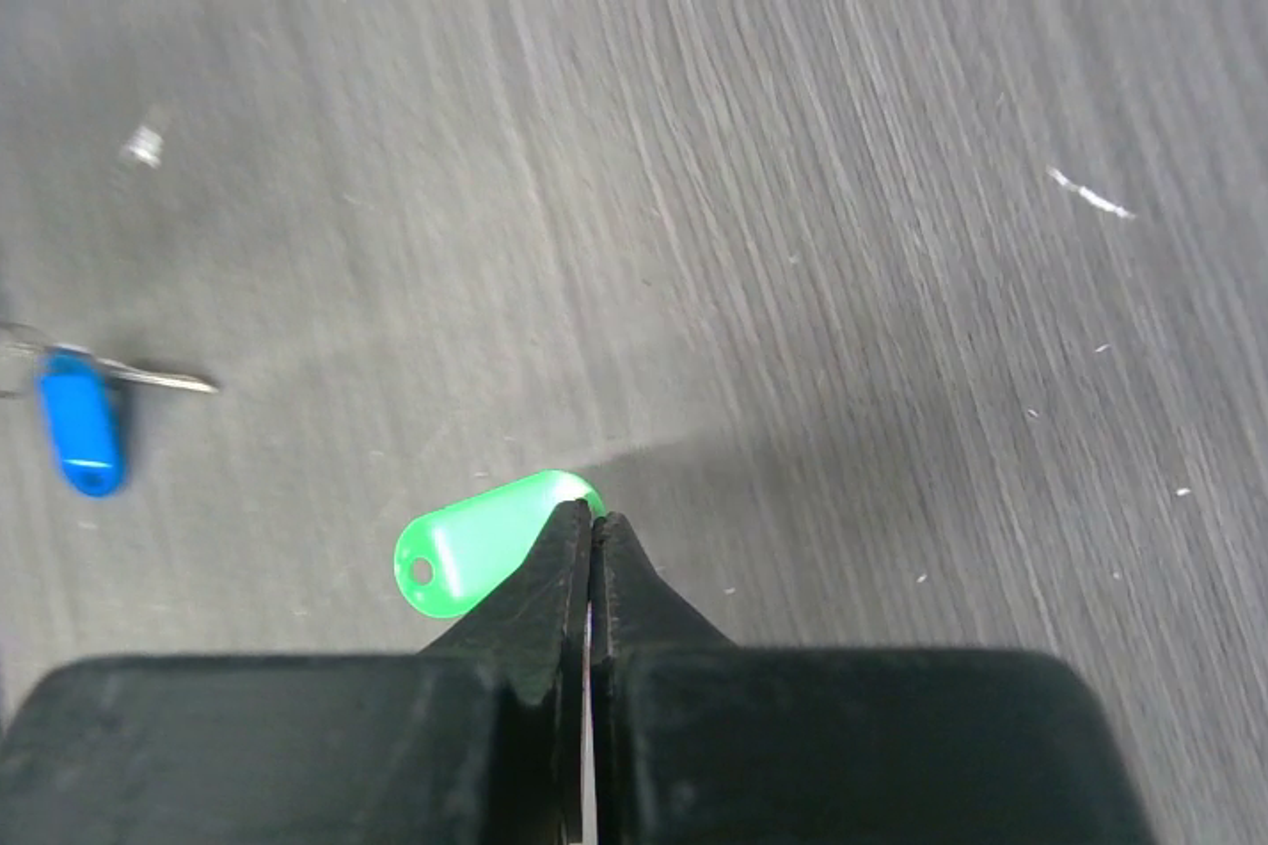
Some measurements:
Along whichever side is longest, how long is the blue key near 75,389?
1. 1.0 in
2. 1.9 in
2
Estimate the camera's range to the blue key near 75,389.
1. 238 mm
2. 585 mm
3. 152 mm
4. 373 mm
1
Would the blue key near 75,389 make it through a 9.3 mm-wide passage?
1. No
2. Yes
1
